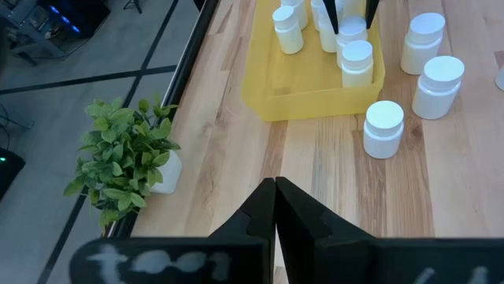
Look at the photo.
If I push the cap at (428, 23) from its left side, will it move away from the centre or toward the centre of the photo? -> away from the centre
To make more packing room between the gripper and the pill bottle at (383, 122), which direction should the pill bottle at (383, 122) be pushed, as seen from the camera, left or right? -> right
